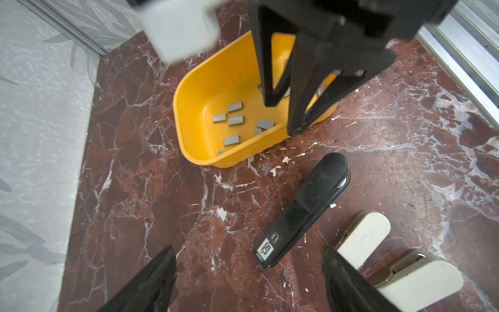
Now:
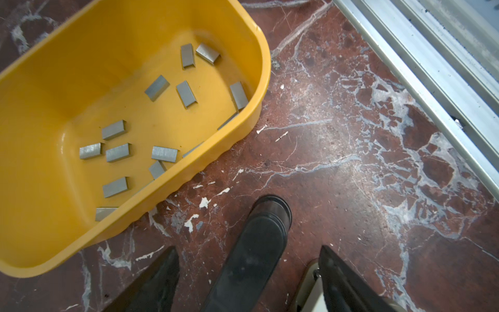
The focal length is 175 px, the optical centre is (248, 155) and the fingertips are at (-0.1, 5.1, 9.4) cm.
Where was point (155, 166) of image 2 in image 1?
[258, 131]
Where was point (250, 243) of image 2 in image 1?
[325, 166]
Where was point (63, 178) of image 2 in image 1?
[203, 130]
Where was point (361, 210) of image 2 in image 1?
[410, 184]
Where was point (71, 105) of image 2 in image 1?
[214, 89]
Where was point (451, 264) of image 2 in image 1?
[491, 239]
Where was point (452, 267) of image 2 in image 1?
[490, 241]
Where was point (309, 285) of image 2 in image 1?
[356, 221]
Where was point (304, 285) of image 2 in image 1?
[353, 222]
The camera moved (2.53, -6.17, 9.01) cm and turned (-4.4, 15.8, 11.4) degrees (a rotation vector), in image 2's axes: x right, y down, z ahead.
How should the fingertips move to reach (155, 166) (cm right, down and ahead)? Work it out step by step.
Same point in image 1: (258, 131)
Lens distortion: small
Corrected for the turn = (258, 131) rotated by (4.4, -15.8, -11.4) degrees = (203, 120)
Shift in x = 203 − 155 = 48 px
Pixels from centre = 203 − 248 = -45 px
Depth = (focal length × move right − pixels from centre × move ahead) / shift = (175 × 2.53 − (-45) × 9.01) / 48 = (442.75 − (-405.45)) / 48 = 848.2 / 48 = 17.7 cm
Right of the camera = (x − centre x) × depth / focal length = (155 − 248) × 17.7 / 175 = -9.4 cm
Down from the camera = (y − centre y) × depth / focal length = (166 − 155) × 17.7 / 175 = 1.1 cm
From the fingertips = (right, down, depth) − fingertips = (-9.4, 1.1, 17.7) − (-0.1, 5.1, 9.4) = (-9.3, -4.0, 8.3) cm
Between the fingers? no
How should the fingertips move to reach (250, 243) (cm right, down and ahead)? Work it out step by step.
Same point in image 1: (325, 166)
Lens distortion: small
Corrected for the turn = (325, 166) rotated by (4.4, -15.8, -11.4) degrees = (272, 143)
Shift in y = 143 − 243 = -100 px
Pixels from centre = 143 − 155 = -12 px
Depth = (focal length × move down − pixels from centre × move ahead) / shift = (175 × (-6.17) − (-12) × 9.01) / (-100) = (-1079.75 − (-108.12)) / (-100) = -971.63 / (-100) = 9.7 cm
Right of the camera ≈ 0.1 cm
Down from the camera ≈ 4.6 cm
From the fingertips = (right, down, depth) − fingertips = (0.1, 4.6, 9.7) − (-0.1, 5.1, 9.4) = (0.2, -0.5, 0.3) cm
Between the fingers? maybe
